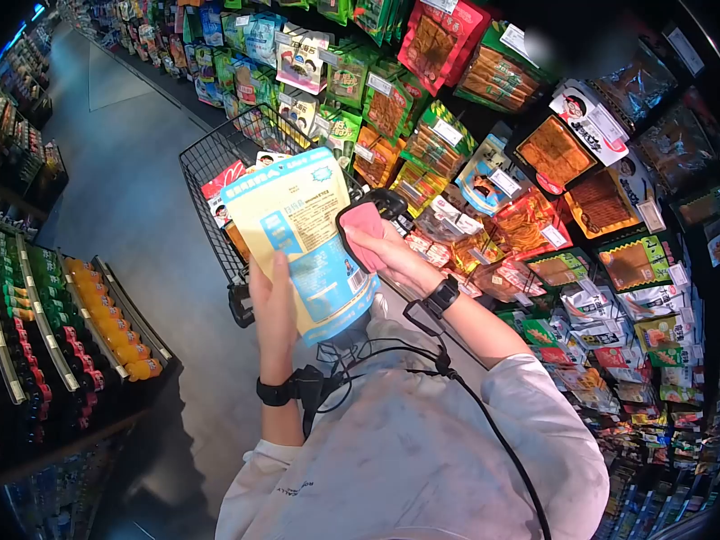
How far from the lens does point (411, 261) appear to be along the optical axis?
41.8 cm

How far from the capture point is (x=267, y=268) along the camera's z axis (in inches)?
13.46

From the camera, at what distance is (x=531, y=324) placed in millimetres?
1092

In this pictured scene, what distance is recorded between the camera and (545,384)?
0.281 m

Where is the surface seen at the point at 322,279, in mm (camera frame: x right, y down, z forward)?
(-52, 13, 377)

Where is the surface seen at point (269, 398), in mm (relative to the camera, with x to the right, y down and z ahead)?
(-126, 177, 337)

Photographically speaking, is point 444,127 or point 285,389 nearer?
point 285,389

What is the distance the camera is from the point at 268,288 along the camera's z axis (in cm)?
32.7

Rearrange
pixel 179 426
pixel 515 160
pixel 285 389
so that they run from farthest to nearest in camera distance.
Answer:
pixel 179 426
pixel 515 160
pixel 285 389

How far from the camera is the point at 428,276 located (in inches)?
16.55

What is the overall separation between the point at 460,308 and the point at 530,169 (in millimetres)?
410

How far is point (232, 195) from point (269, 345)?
0.192 meters

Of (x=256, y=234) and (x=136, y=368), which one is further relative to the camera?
(x=136, y=368)

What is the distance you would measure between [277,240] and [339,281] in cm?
10.8

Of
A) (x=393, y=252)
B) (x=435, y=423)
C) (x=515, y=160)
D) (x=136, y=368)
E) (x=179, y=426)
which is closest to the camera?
(x=435, y=423)

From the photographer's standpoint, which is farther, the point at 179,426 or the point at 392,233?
the point at 179,426

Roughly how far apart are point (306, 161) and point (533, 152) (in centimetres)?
48.8

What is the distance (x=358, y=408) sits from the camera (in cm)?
42.5

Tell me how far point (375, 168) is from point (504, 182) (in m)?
0.570

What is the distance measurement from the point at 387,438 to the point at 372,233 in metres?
0.293

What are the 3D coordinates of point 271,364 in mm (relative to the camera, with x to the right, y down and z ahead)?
(-113, 120, 325)

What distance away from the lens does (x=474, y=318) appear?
1.305ft

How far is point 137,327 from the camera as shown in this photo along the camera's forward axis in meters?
1.183
